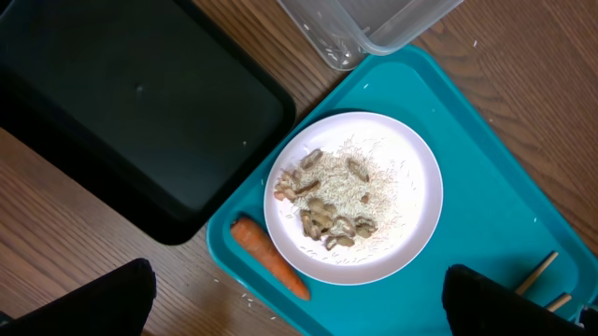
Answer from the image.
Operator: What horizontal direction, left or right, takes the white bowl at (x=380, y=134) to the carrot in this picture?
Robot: Left
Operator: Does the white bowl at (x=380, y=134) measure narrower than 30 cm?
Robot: Yes
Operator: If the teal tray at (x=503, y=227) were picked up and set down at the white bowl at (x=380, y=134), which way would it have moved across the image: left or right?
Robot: Left
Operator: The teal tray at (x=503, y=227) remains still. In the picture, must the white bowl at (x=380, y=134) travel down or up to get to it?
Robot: Down
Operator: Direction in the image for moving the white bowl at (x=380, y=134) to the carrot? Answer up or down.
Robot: Down
